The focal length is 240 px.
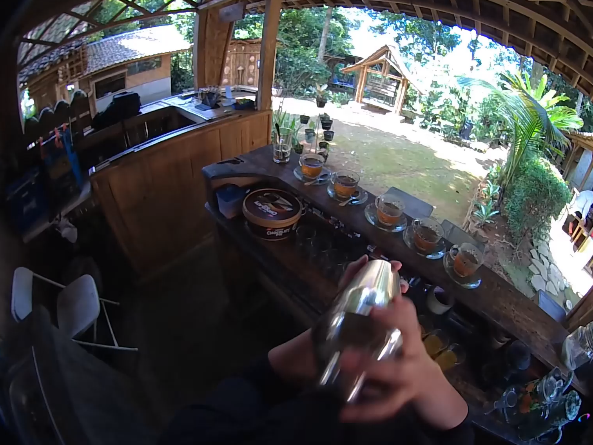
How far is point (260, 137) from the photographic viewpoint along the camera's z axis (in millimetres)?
1680

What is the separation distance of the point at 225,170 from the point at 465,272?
858 mm

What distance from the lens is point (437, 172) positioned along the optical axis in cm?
445.9

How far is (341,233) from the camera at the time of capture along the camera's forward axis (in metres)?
0.865

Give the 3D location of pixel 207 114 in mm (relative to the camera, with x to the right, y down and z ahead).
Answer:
(-662, -781, 1540)

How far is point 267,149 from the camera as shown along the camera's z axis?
1061 mm

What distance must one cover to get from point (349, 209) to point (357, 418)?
2.161ft

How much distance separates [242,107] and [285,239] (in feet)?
4.203

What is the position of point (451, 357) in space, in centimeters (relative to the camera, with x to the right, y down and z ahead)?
(40.5, 36.3, 46.9)

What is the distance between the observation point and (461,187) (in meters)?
4.106

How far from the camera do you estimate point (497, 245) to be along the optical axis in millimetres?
2195

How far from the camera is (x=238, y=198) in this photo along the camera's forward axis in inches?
32.10

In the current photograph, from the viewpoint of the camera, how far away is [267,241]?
78.9 centimetres

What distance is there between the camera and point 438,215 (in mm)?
3170

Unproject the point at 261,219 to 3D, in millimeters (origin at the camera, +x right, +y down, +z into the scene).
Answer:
(-114, -11, 780)
